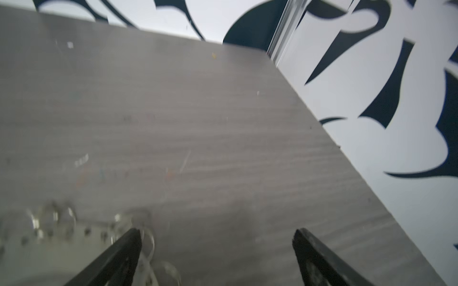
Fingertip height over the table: 0.04 m.
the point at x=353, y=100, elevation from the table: 0.03 m.
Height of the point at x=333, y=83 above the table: 0.03 m.
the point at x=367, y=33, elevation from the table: 0.11 m.
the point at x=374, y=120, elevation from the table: 0.03 m.
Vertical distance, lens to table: 0.15 m.
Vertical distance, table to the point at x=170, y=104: 0.00 m.
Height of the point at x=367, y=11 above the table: 0.14 m.
